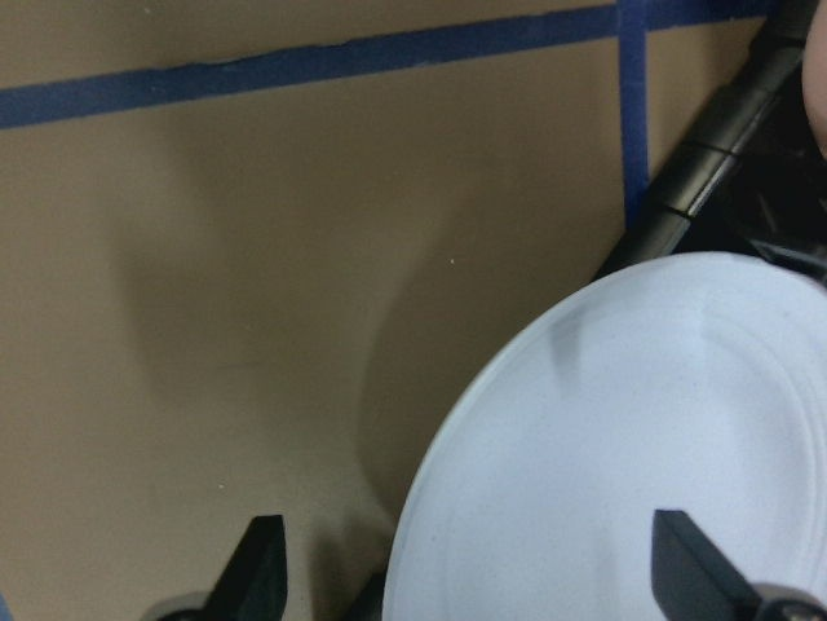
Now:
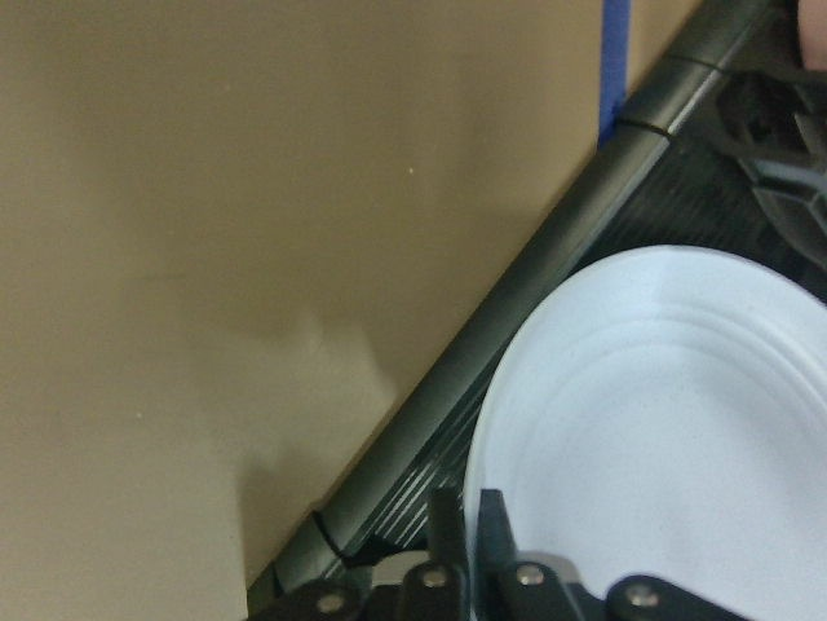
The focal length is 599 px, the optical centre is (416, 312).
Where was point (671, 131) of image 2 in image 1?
[691, 213]
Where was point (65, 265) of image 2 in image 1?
[160, 360]
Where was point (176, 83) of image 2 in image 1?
[249, 204]
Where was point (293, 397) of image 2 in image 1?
[355, 468]
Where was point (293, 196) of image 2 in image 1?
[349, 290]
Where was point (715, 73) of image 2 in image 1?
[729, 158]
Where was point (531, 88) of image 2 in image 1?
[558, 181]
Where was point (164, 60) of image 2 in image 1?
[240, 187]
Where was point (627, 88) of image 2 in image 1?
[649, 173]
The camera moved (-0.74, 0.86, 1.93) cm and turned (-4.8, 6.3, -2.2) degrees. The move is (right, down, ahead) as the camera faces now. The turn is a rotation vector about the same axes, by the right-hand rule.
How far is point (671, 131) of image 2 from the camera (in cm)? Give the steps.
Same point in image 1: (691, 213)
Lens distortion: small
With the camera's turn undone = (691, 213) rotated by (4.8, -6.3, 2.2) degrees = (623, 175)
Shift in x = 623 - 671 = -48 px
Pixels from centre = 623 - 416 = 207 px
Depth = (focal length * move right - pixels from centre * move ahead) / shift = (599 * (-0.74) - 207 * 1.93) / (-48) = (-443.26 - 399.51) / (-48) = -842.77 / (-48) = 17.6 cm
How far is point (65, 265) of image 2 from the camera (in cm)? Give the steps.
Same point in image 1: (160, 360)
Lens distortion: small
With the camera's turn undone = (160, 360) rotated by (4.8, -6.3, 2.2) degrees = (78, 299)
Shift in y = 299 - 265 = 34 px
Pixels from centre = 299 - 312 = -13 px
Depth = (focal length * move down - pixels from centre * move ahead) / shift = (599 * 0.86 - (-13) * 1.93) / 34 = (515.14 - (-25.09)) / 34 = 540.23 / 34 = 15.9 cm
